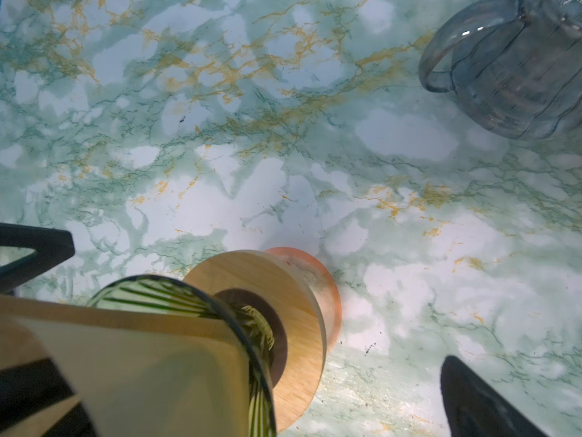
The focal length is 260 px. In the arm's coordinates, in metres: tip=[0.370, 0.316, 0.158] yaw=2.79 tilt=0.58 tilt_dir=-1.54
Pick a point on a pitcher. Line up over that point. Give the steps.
Pitcher: pixel (545, 56)
Spot straight below the gripper: (347, 293)
Error right in the picture ≈ 0.116 m
Error up in the picture ≈ 0.137 m
Picture right, in the arm's axes = (cos(yaw), sin(yaw)) = (cos(2.79), sin(2.79)) = (-0.939, 0.344)
Picture up, in the arm's axes = (-sin(yaw), cos(yaw)) = (-0.344, -0.939)
Move = error right × picture right + error up × picture up = 0.116 × (-0.939, 0.344) + 0.137 × (-0.344, -0.939) = (-0.156, -0.089) m
New position = tip + move = (0.370, 0.316) + (-0.156, -0.089) = (0.214, 0.227) m
Distance to move = √((-0.156)² + (-0.089)²) = 0.180 m
Lined up to begin with (within 0.02 m)? 0.180 ≥ 0.02, so no
